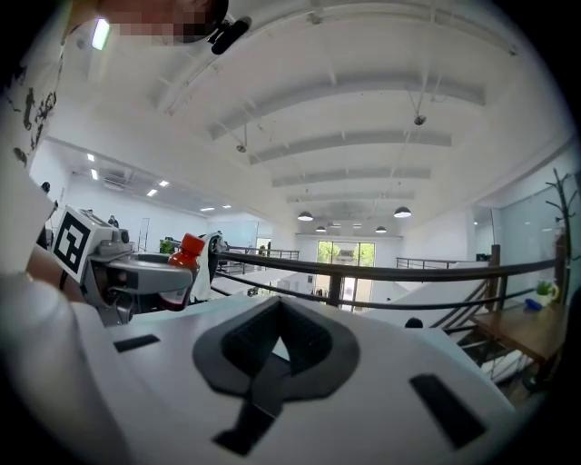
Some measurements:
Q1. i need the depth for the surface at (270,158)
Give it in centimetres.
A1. around 386.0 cm

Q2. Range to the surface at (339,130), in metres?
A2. around 2.768 m

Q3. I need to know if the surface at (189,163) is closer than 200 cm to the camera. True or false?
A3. false

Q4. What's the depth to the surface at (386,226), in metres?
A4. around 5.591 m

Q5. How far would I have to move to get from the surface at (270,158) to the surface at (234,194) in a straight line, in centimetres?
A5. around 165.2 cm

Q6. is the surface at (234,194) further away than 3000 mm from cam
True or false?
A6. true

